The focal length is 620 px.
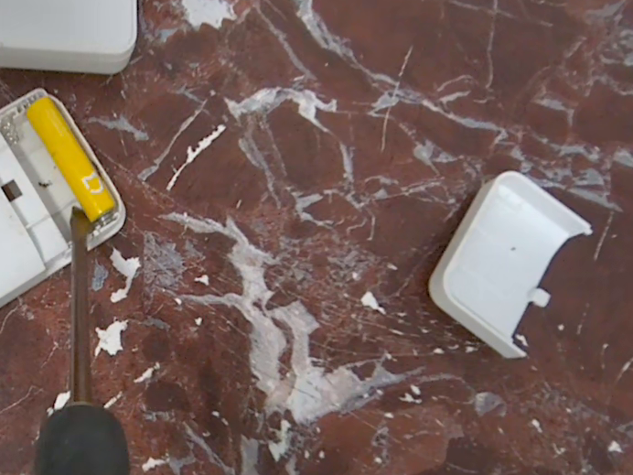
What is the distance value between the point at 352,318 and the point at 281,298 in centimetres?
2.7

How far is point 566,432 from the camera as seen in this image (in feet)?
0.864

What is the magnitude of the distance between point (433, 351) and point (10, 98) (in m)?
0.173

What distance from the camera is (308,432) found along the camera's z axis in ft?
0.724

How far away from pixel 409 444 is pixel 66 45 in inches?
6.84

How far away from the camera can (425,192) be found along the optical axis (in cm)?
26.5

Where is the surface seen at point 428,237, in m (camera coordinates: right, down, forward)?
(0.036, 0.001, 0.261)

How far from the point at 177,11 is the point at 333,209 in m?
0.091

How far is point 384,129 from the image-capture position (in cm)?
26.5

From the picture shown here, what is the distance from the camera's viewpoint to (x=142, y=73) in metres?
0.228

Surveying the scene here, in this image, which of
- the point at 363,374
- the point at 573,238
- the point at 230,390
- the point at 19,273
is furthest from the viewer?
the point at 573,238

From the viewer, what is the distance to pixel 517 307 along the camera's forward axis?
26.5 cm

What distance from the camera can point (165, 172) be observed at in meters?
0.222

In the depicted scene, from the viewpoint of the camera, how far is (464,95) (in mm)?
284

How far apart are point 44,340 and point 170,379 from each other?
4.4 centimetres

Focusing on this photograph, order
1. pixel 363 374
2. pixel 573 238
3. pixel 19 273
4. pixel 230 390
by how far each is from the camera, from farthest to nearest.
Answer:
pixel 573 238
pixel 363 374
pixel 230 390
pixel 19 273

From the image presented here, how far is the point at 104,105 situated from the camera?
0.218 m

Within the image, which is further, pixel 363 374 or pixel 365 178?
pixel 365 178

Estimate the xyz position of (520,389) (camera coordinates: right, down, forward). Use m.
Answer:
(0.067, 0.052, 0.260)

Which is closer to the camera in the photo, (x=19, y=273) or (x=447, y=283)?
(x=19, y=273)

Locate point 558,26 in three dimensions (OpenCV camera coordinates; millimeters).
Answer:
(87, -78, 312)

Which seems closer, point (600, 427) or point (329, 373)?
point (329, 373)

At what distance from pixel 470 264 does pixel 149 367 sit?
0.121 metres
